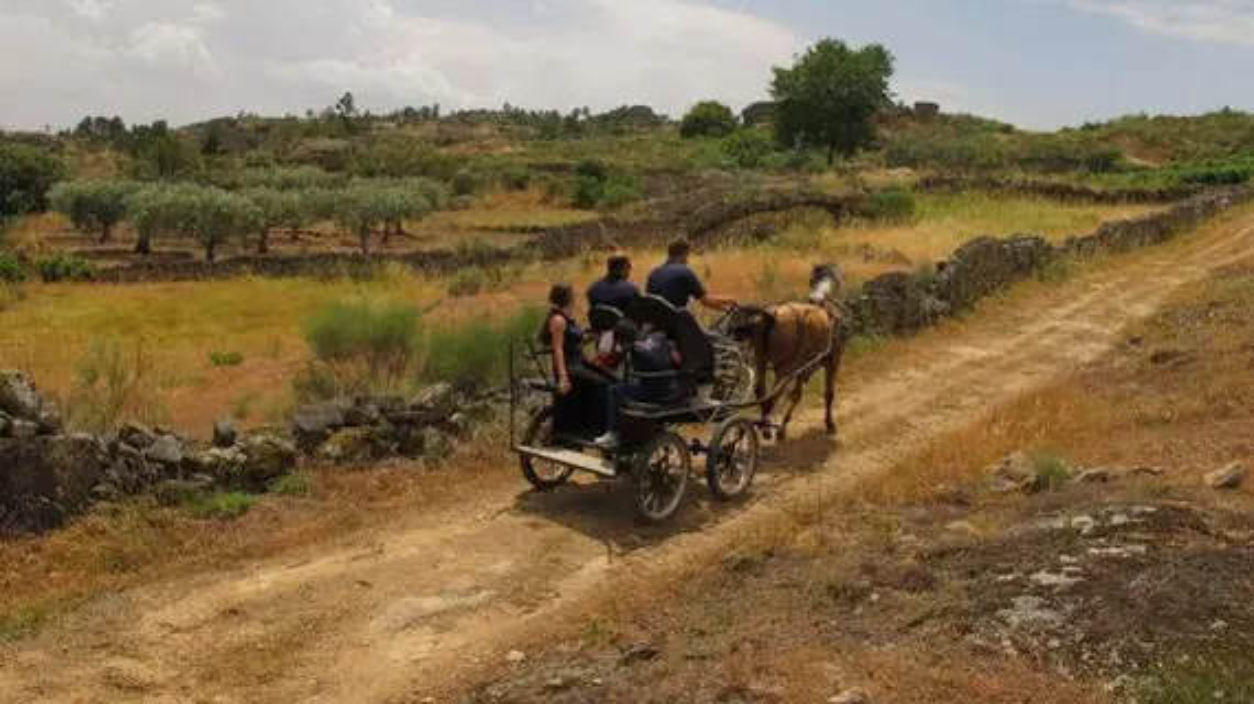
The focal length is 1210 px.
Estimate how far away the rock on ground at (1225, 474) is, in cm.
918.8
